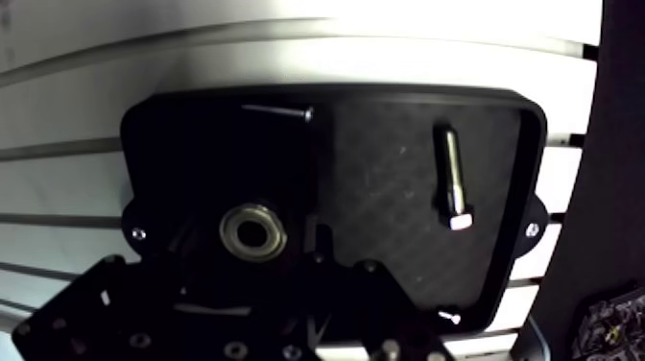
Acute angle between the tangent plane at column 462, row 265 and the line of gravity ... 88 deg
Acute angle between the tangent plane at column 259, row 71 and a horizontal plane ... 0 deg
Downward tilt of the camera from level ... 64 deg
